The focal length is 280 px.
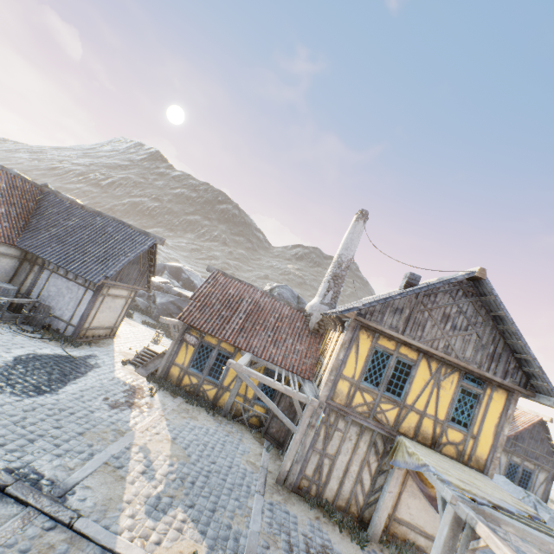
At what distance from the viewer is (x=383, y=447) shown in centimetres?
903

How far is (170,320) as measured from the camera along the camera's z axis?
38.8 feet

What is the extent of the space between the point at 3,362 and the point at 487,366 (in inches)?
615

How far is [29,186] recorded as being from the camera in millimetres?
14641

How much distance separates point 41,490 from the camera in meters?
5.42

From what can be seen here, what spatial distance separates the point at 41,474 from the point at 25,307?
10.4m

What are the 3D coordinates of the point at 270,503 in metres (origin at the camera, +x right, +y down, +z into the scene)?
(-0.19, 6.49, 7.94)

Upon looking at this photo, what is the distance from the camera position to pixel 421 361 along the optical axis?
368 inches

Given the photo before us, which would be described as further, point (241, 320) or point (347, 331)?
point (241, 320)

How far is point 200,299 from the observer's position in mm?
13578

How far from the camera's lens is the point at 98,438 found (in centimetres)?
745

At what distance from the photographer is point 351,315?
8.76 metres

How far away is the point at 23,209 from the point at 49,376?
9368mm

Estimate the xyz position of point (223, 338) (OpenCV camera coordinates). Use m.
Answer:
(-2.37, 2.75, 12.32)

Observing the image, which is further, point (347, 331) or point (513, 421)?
point (513, 421)

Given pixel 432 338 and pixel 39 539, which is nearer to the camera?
pixel 39 539

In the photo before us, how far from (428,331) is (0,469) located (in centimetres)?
1129

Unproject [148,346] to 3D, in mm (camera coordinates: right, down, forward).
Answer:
(-6580, 3567, 14180)

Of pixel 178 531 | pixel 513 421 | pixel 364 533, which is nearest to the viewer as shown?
pixel 178 531

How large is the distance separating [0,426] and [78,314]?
23.6ft

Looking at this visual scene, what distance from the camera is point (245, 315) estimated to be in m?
13.5

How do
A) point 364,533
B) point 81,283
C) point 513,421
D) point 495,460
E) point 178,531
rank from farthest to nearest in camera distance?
point 513,421, point 81,283, point 495,460, point 364,533, point 178,531

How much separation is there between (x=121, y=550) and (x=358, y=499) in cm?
700
